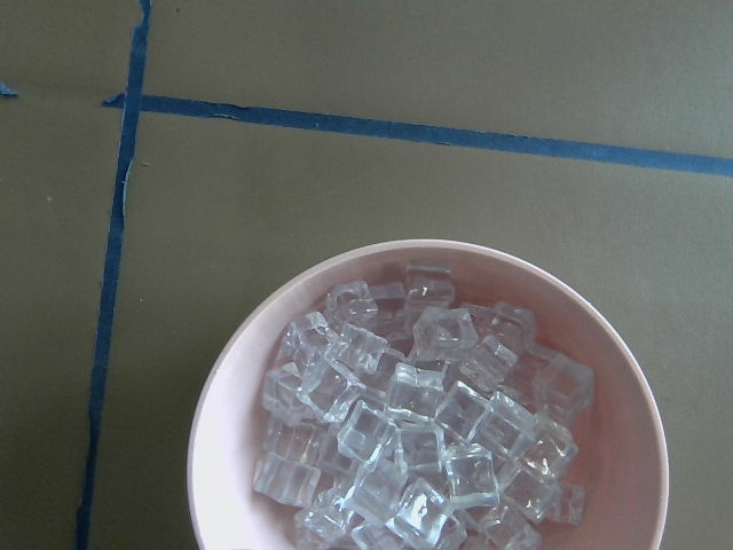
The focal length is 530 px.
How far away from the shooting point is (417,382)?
26.5 centimetres

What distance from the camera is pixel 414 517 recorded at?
10.18 inches

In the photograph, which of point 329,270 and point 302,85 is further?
point 302,85

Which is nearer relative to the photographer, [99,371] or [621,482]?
[621,482]

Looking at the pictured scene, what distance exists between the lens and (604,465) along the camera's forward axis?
0.257 m

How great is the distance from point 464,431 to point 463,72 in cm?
20.6

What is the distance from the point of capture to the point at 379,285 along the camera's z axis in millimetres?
272

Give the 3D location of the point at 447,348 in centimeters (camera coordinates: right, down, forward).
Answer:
(4.0, 3.8, 26.5)

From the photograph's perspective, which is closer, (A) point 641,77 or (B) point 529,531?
(B) point 529,531

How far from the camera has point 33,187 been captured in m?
0.330

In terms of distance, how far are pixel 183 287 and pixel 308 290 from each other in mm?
121

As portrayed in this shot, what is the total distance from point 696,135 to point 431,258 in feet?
0.637

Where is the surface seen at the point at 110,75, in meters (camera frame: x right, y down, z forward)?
(-0.159, -0.122, 0.326)

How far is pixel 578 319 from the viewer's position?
0.749ft

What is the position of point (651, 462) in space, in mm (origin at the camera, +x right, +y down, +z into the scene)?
(120, 80, 224)

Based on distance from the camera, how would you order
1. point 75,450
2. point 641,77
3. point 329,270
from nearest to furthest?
point 329,270, point 641,77, point 75,450

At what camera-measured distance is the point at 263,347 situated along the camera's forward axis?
263 mm

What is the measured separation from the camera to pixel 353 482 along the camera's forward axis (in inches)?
10.40

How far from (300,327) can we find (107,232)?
0.150 meters

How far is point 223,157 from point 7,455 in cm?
23.4

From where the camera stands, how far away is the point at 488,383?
0.862 ft

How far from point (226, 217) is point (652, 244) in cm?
25.6

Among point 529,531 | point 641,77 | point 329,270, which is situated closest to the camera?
point 329,270
